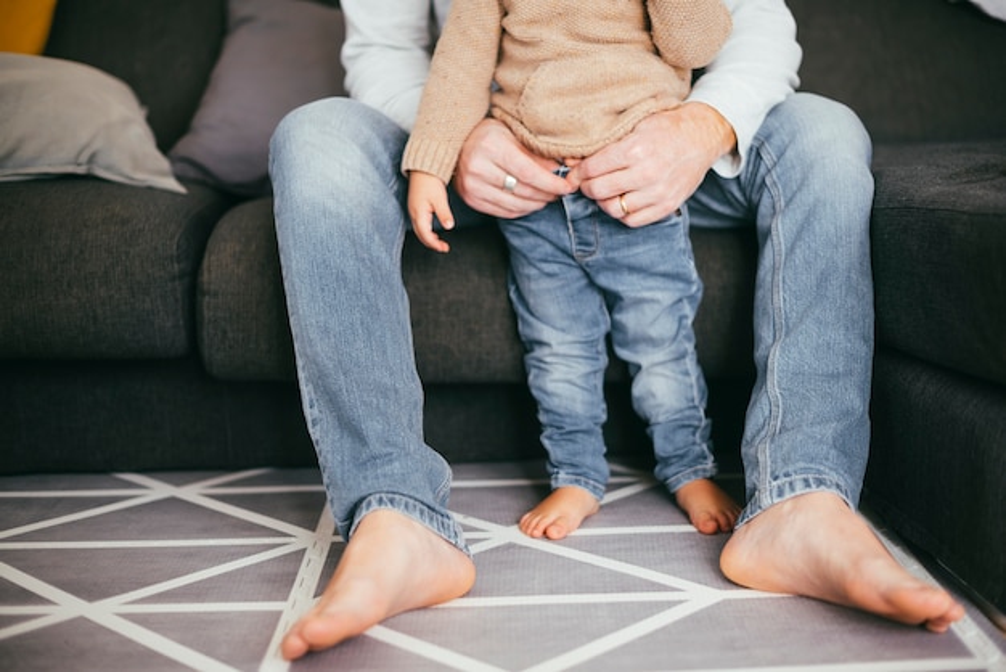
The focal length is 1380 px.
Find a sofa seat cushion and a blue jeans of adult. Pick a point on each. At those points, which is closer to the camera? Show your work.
Sofa seat cushion: at (437, 306), depth ≈ 170.1 cm
Blue jeans of adult: at (376, 330), depth ≈ 146.8 cm
Depths: 146.8 < 170.1
Answer: blue jeans of adult
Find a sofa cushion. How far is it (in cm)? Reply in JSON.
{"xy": [245, 299], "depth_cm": 169.5}
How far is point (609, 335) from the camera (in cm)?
173.4
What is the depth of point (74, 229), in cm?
173.1
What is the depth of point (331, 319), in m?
1.452
